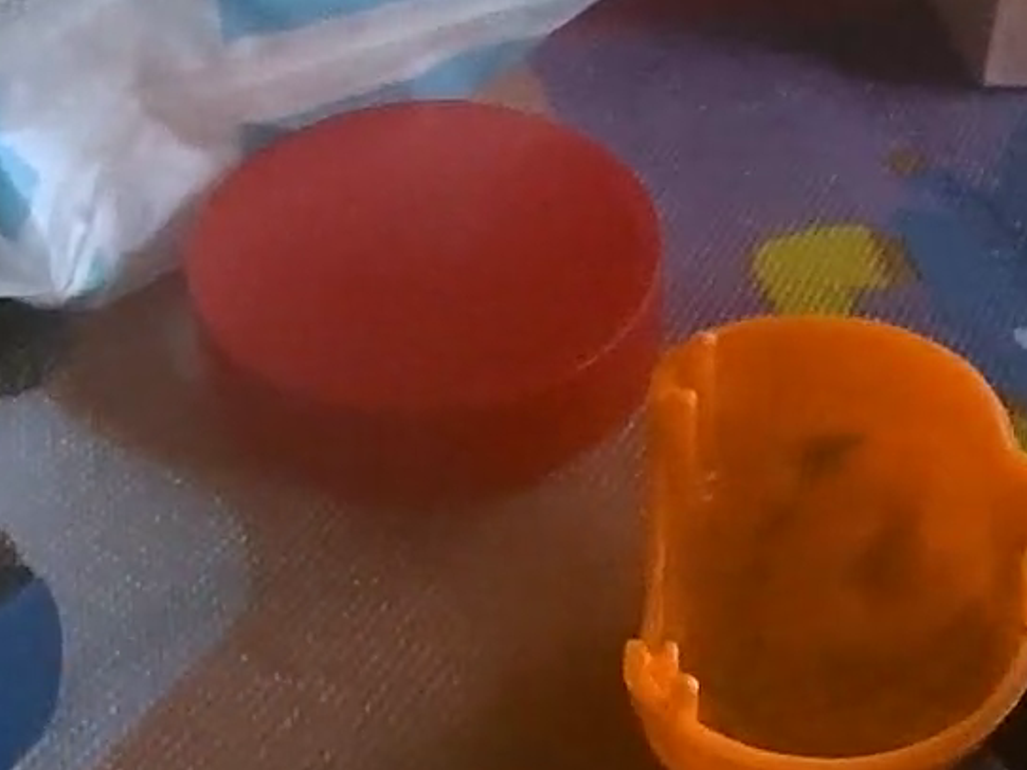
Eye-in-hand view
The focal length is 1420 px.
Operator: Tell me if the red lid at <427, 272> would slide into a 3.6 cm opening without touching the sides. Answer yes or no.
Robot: no
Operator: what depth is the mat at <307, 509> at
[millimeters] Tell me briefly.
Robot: The z-distance from the camera to the mat at <307, 509> is 169 mm.
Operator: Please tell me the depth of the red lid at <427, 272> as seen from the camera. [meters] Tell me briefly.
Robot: The red lid at <427, 272> sits 0.182 m from the camera.
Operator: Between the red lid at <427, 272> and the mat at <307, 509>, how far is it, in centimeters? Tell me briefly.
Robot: As the crow flies, the mat at <307, 509> to the red lid at <427, 272> is 3.4 cm.
